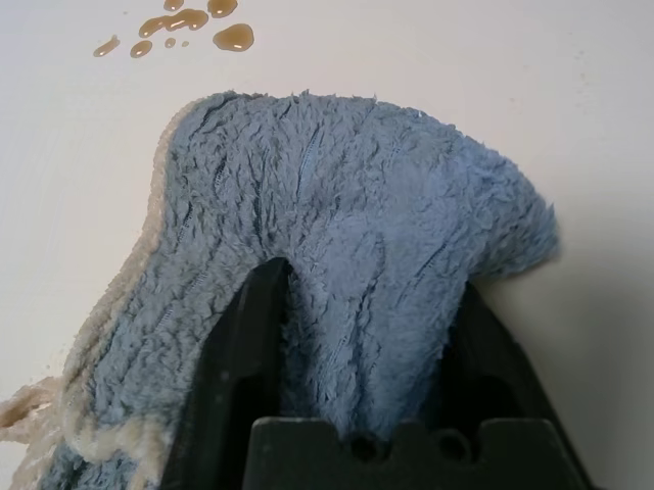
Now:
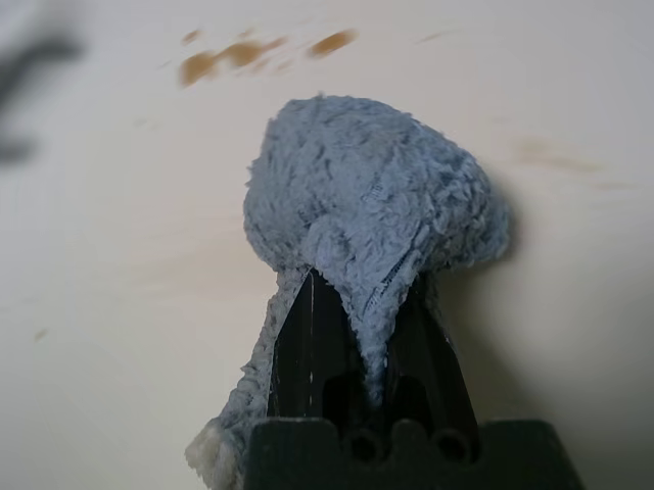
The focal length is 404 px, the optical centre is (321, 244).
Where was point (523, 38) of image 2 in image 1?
out of view
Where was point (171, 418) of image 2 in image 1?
out of view
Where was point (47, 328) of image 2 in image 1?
out of view
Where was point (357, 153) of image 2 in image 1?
moved
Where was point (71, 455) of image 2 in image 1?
out of view
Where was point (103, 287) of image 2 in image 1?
out of view
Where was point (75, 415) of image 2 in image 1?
out of view
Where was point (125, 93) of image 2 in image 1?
out of view
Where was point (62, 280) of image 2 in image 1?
out of view
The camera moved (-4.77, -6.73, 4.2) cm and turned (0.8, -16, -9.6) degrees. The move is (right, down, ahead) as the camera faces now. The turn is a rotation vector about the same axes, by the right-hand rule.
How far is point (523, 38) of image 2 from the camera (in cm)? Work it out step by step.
In image 1: out of view, so can't triangulate
Estimated depth ≈ 14.0 cm
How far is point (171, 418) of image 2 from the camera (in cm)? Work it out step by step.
In image 1: out of view, so can't triangulate
Estimated depth ≈ 15.2 cm
